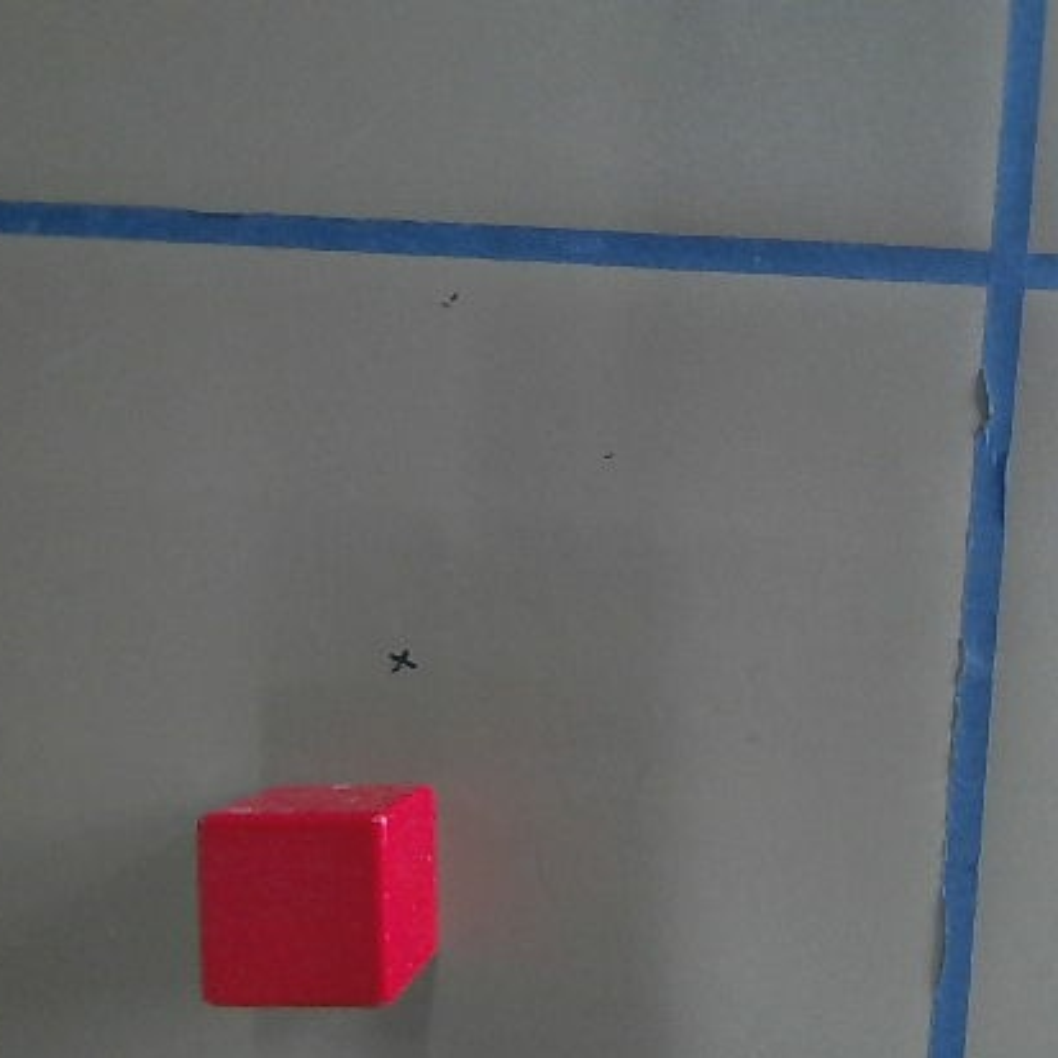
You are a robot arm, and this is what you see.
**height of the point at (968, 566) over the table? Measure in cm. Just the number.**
0.0

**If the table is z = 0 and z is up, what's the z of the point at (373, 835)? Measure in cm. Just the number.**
5.1

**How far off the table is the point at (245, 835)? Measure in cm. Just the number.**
5.2

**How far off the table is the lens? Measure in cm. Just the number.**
34.2

